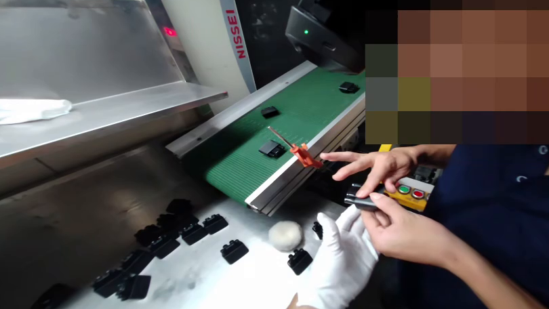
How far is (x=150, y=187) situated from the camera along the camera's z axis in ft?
2.710

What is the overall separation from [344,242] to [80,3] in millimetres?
732

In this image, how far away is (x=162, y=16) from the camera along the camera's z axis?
50.2 centimetres

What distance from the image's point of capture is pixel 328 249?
0.293 meters

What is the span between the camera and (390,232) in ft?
0.800

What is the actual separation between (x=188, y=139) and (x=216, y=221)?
0.328m

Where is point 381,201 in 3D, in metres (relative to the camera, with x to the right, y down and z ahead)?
(0.134, 0.077, 0.263)

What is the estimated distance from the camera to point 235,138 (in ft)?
2.247

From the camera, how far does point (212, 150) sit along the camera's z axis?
69.3cm

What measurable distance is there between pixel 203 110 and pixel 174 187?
0.362 m

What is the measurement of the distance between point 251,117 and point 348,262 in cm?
57.9

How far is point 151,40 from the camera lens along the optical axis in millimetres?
524

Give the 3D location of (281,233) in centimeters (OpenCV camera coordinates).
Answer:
(2.1, 24.8, 55.8)

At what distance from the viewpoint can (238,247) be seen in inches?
22.12

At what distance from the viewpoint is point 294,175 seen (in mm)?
524

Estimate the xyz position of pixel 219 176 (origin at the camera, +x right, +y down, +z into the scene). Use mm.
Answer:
(-137, 70, 605)
